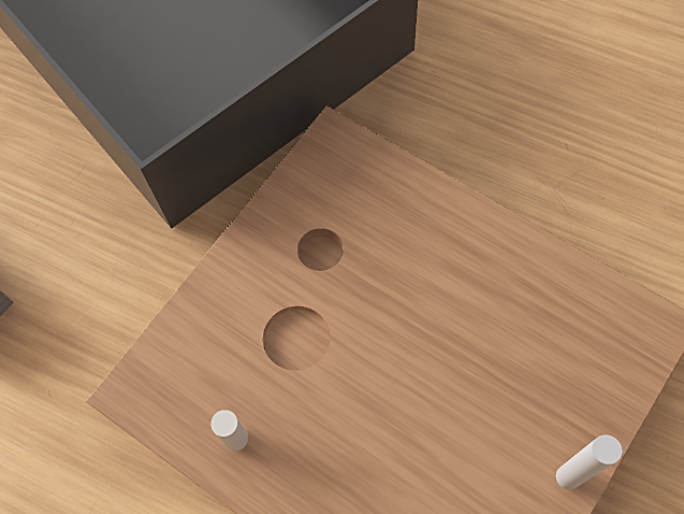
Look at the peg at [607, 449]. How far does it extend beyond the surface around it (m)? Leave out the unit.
0.049
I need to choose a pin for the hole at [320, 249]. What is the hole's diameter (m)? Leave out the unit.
0.018
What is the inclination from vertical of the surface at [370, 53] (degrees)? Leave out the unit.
0
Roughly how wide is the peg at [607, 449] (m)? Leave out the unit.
0.008
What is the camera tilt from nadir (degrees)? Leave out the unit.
24
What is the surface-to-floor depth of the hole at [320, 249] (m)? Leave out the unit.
0.007
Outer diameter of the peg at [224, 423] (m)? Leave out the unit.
0.009
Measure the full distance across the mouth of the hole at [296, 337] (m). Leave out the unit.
0.025
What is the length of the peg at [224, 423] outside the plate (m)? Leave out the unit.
0.024
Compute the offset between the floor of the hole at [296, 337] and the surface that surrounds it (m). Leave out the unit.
0.004
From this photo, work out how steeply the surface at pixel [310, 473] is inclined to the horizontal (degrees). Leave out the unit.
0
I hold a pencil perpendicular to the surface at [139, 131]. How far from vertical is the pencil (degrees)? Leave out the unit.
0
